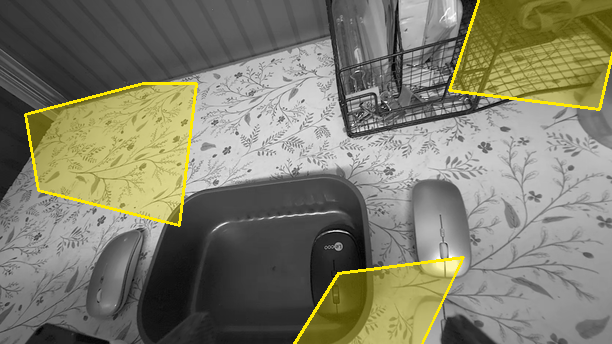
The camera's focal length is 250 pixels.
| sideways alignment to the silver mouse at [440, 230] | 12 cm to the right. |
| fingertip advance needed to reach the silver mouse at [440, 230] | 16 cm. |
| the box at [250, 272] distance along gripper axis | 17 cm. |
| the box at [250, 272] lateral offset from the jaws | 10 cm to the left. |
